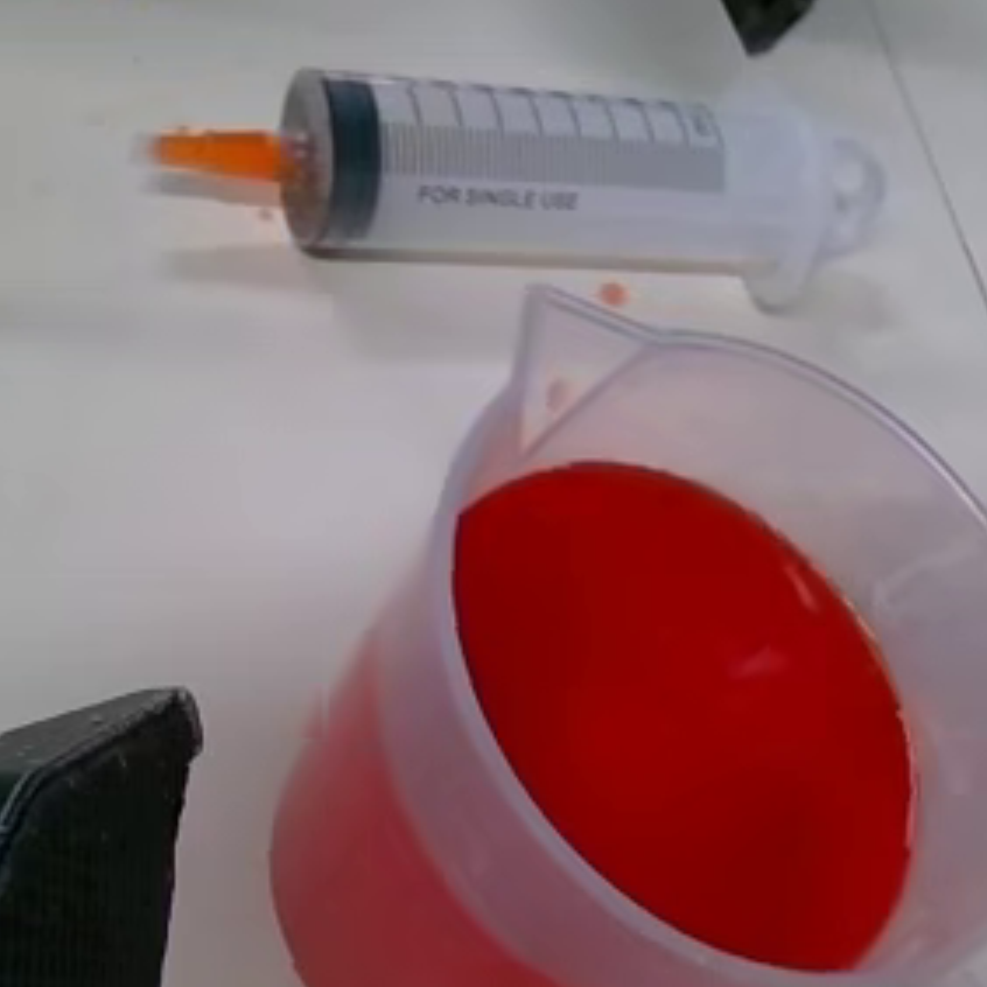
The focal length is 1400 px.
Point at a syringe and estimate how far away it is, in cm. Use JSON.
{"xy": [393, 166], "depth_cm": 28.8}
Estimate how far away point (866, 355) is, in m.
0.366
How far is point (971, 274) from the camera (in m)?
0.399
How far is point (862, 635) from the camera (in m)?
0.215
